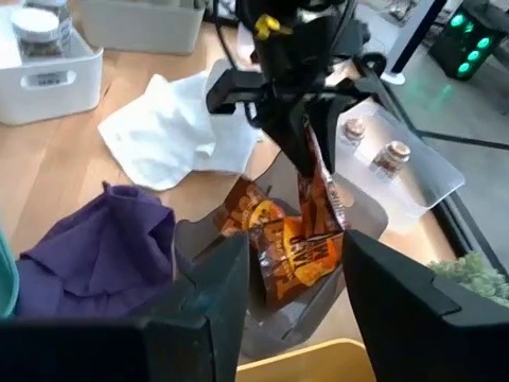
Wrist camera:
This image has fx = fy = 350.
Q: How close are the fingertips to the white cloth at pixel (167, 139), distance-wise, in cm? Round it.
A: It's 37 centimetres.
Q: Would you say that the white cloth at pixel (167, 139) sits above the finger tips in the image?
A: Yes.
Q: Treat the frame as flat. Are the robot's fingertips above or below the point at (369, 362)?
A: In the frame, the robot's fingertips are above the point at (369, 362).
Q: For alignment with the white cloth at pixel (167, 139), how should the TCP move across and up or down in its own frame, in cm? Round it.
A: Move the gripper 13 centimetres to the left and 4 centimetres down.
